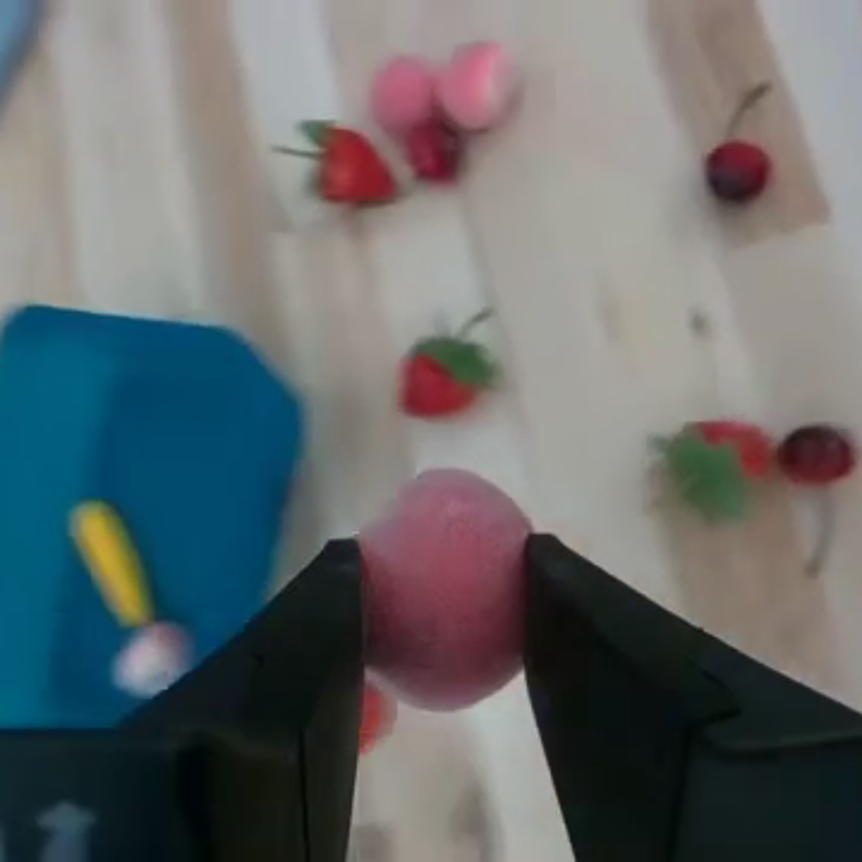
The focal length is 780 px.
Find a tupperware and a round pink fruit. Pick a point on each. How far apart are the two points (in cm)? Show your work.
Tupperware: at (192, 456), depth: about 36.0 cm
Round pink fruit: at (446, 587), depth: about 9.8 cm
Offset in the image plane: about 9.2 cm
Depth offset = 36.0 - 9.8 = 26.2 cm
Distance = sqrt(offset in the image plane^2 + depth offset^2) = sqrt(9.2^2 + 26.2^2) = 27.8 cm
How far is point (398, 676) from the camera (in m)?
0.101
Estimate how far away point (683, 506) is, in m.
0.291
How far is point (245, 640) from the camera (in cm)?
7.4
